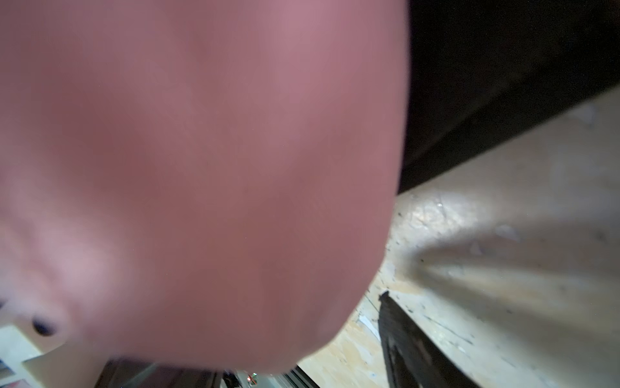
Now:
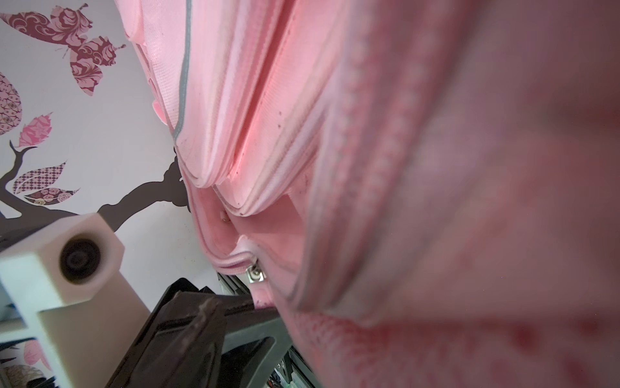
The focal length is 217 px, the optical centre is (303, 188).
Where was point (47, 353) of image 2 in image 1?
moved
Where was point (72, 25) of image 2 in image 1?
out of view
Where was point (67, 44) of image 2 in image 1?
out of view
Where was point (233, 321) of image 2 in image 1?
moved
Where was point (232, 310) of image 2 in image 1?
moved
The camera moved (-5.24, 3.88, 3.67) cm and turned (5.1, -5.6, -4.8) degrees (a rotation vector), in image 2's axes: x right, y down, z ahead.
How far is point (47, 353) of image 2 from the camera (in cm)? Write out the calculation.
Match in image 1: it moved, so can't triangulate
Depth ~ 9.6 cm
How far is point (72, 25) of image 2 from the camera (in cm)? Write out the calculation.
Match in image 1: out of view, so can't triangulate
Depth ~ 47.0 cm
